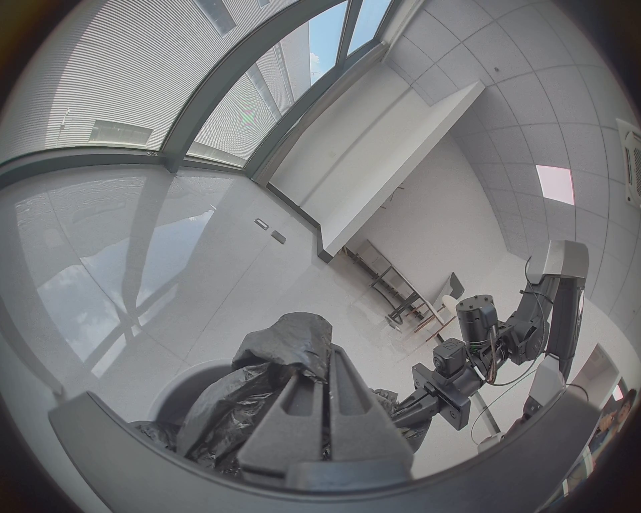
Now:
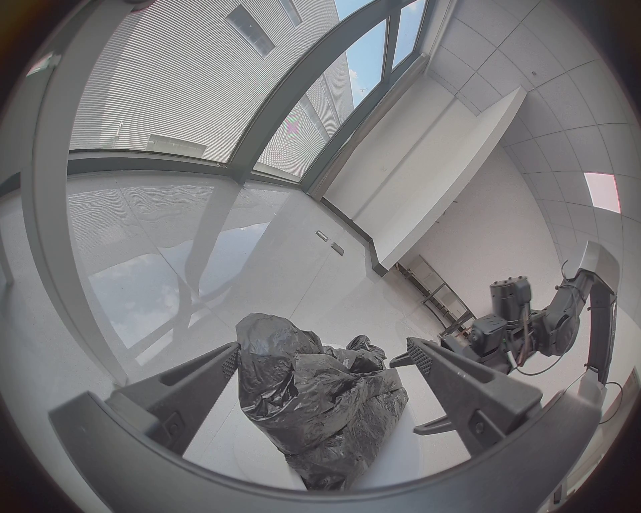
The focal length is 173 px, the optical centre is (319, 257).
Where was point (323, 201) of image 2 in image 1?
[269, 187]
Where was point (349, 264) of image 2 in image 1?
[293, 253]
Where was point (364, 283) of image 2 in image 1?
[310, 271]
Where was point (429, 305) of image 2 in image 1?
[378, 287]
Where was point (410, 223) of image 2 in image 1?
[355, 208]
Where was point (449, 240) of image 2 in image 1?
[396, 225]
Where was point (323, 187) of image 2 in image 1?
[269, 173]
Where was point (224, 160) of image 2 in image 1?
[157, 147]
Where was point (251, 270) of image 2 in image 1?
[173, 268]
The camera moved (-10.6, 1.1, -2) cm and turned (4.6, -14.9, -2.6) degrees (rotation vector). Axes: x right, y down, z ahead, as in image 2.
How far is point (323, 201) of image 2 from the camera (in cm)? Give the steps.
Same point in image 1: (269, 187)
Lens distortion: small
Without the rotation = (269, 187) rotated by (-4.6, 14.9, 2.6) degrees = (319, 204)
Shift in x = 319 - 323 = -4 px, too small to triangulate
Depth by eye ≈ 269.1 cm
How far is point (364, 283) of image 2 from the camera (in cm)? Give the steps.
Same point in image 1: (310, 271)
Lens distortion: small
Without the rotation = (310, 271) rotated by (-4.6, 14.9, 2.6) degrees = (355, 286)
Shift in x = 355 - 364 = -9 px, too small to triangulate
Depth by eye ≈ 122.4 cm
